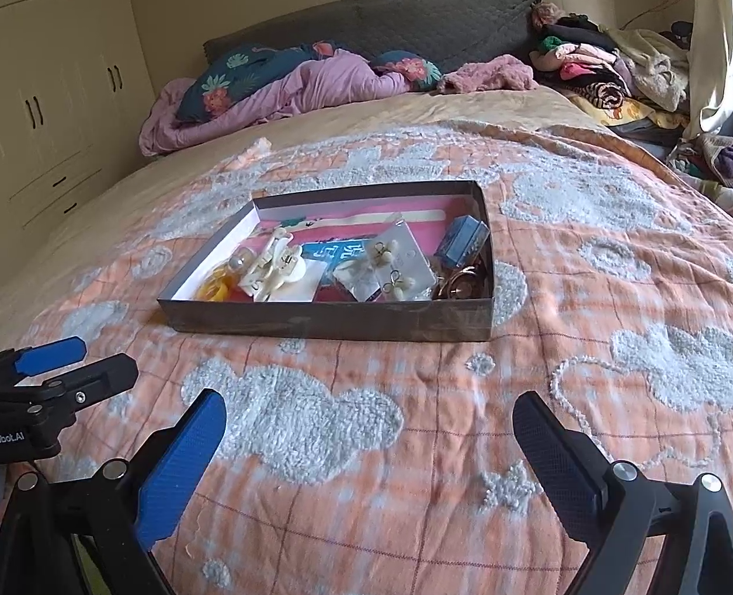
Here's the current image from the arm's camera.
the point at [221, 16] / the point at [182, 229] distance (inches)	94.7
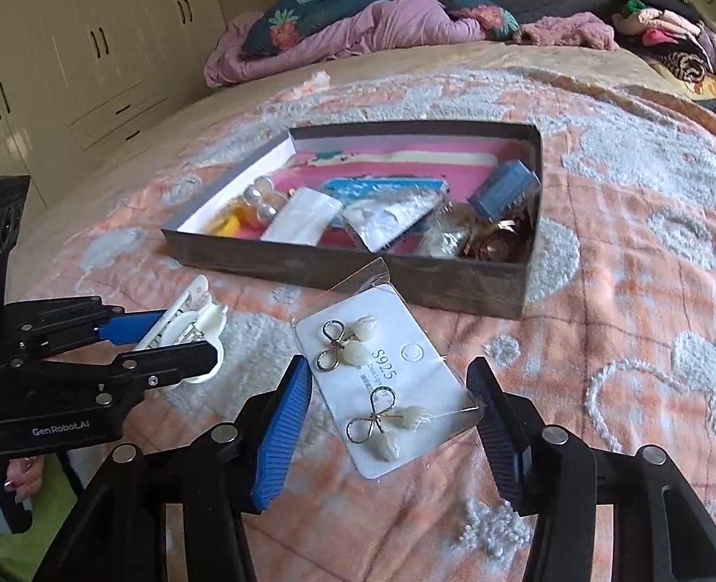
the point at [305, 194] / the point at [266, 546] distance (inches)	9.9
